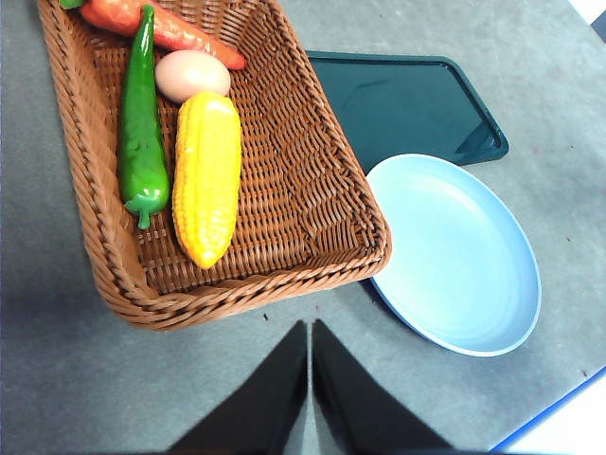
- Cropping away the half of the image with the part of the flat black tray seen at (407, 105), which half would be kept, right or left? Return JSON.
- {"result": "left"}
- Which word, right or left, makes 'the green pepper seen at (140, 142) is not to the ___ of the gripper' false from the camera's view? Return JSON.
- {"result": "left"}
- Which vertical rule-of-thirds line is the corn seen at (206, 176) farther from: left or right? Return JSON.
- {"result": "right"}
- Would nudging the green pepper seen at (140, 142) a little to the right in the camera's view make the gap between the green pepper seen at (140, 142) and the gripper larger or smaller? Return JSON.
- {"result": "smaller"}
